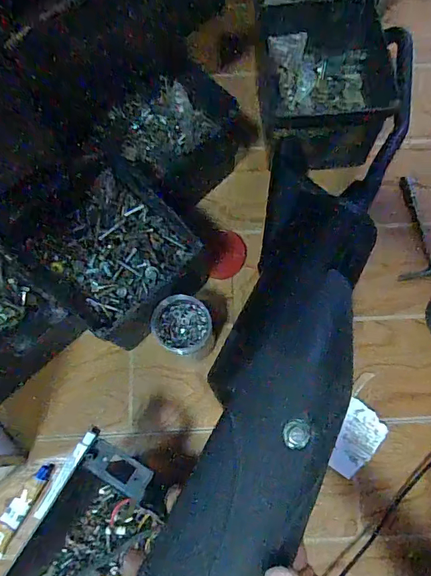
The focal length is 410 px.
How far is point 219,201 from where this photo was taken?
67.1 cm

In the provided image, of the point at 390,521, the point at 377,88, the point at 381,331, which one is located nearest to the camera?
the point at 390,521

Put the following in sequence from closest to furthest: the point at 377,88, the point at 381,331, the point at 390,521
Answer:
the point at 390,521
the point at 381,331
the point at 377,88

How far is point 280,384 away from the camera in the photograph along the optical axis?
0.520m

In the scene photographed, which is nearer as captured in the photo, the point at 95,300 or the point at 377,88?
the point at 95,300

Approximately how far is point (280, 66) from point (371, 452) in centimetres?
59.5

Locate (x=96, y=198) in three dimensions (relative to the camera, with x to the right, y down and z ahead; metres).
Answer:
(-0.157, -0.115, 0.590)

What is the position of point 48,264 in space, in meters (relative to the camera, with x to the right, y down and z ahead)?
(-0.211, -0.026, 0.557)

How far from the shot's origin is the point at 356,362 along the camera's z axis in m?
0.570

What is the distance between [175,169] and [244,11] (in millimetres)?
242

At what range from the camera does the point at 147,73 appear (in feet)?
2.048

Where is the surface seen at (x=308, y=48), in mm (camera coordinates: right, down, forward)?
(145, -356, 663)

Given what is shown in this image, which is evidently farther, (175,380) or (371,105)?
(371,105)

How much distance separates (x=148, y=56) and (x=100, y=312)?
0.356 meters

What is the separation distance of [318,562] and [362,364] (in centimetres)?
26.7

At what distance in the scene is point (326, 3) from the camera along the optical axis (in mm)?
624

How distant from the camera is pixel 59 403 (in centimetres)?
59.8

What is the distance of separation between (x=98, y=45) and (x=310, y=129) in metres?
0.326

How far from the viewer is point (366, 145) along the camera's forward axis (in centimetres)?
66.7

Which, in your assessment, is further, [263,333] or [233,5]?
[233,5]

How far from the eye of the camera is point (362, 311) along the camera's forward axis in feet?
1.960

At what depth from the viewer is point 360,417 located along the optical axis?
21.28 inches

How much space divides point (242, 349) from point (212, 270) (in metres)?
0.147
